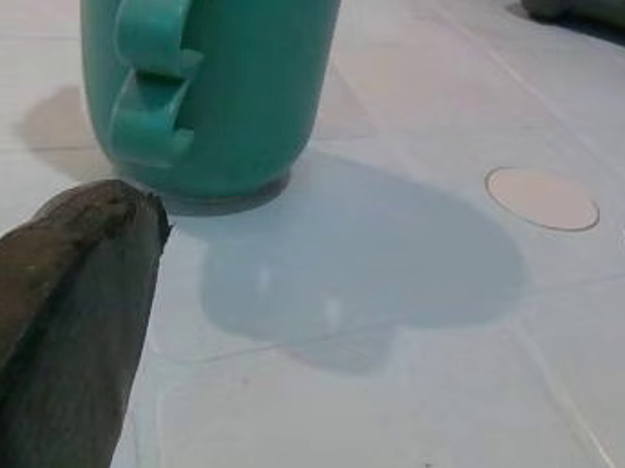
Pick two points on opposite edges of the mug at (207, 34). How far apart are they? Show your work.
Actual size ≈ 7.3 cm
Endpoints: (79, 7), (326, 60)
Apparent size = √((326 - 79)² + (60 - 7)²) = 253 px
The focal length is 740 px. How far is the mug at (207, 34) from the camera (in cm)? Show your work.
Depth = focal length · actual size / apparent size = 740 · 7.3 / 253 = 21.4 cm
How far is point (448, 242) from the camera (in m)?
0.26
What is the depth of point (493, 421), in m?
0.19
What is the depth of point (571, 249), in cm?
27.1
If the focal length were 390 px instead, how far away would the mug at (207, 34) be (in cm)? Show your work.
Depth = focal length · actual size / apparent size = 390 · 7.3 / 253 = 11.3 cm
